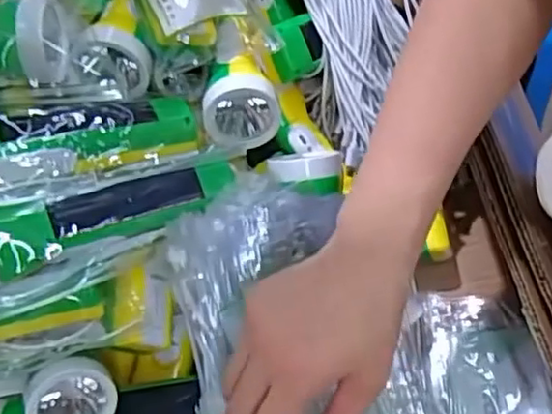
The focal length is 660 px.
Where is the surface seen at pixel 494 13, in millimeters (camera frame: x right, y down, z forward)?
(120, -106, 350)

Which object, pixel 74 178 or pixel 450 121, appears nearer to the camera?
pixel 450 121

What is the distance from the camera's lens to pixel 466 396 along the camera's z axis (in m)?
0.479

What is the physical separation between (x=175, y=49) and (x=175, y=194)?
101 millimetres

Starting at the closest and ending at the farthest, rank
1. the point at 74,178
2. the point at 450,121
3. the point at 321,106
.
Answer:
the point at 450,121 → the point at 74,178 → the point at 321,106

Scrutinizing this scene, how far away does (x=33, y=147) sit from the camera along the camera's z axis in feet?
1.313

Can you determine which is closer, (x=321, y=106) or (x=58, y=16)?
(x=58, y=16)

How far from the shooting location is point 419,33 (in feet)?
1.210

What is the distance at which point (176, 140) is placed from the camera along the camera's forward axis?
0.438m

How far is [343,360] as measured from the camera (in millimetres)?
327

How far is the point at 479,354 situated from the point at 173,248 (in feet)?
0.813

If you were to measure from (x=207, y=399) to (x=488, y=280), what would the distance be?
254 millimetres

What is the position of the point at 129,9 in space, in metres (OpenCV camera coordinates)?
(-0.098, -0.135, 0.459)

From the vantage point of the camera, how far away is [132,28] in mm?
463

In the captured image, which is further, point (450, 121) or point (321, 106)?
point (321, 106)

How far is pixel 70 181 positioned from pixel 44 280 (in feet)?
0.199

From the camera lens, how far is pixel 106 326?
0.424 m

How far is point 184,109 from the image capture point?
449 millimetres

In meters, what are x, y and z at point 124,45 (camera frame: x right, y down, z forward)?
(-0.098, -0.106, 0.443)

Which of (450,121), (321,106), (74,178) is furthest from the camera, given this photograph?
(321,106)

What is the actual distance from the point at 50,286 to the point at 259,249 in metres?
0.125

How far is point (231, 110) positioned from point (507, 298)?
257 mm

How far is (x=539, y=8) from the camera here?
1.139 feet
